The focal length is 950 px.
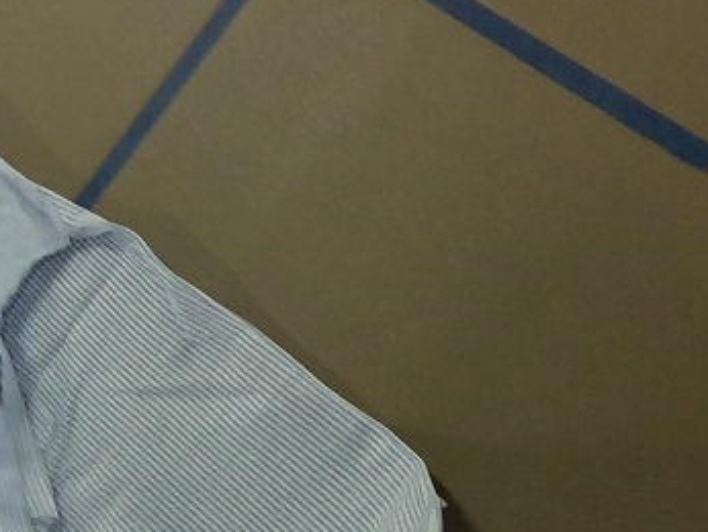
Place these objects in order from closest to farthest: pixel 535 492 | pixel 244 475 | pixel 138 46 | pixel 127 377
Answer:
pixel 535 492
pixel 244 475
pixel 127 377
pixel 138 46

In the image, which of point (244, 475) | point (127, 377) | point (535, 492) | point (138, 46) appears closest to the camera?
point (535, 492)

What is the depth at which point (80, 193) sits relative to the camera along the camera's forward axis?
0.416 m

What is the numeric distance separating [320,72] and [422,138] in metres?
0.054

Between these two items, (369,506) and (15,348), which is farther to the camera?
(15,348)

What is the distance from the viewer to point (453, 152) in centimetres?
36.9

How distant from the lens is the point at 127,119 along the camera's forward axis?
0.419 meters

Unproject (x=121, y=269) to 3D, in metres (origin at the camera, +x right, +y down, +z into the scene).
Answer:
(-0.099, 0.001, 0.396)

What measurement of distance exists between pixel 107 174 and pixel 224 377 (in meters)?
0.112

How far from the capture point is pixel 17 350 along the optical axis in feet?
1.317

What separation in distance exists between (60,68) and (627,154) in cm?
25.3

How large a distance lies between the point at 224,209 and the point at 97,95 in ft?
0.293

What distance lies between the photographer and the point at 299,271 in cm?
37.5

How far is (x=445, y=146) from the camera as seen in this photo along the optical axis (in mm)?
371

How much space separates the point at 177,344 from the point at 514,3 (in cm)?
18.6

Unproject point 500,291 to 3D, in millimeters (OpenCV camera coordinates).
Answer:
(52, 10, 350)

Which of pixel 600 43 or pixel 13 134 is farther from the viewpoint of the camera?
pixel 13 134

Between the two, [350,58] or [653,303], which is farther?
[350,58]

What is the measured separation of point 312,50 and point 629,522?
0.220 m

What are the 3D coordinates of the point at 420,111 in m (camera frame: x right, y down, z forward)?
(0.025, -0.059, 0.378)

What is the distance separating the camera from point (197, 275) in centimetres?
38.8

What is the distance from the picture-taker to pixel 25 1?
45.4 cm

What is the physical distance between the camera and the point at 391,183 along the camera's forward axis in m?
0.373
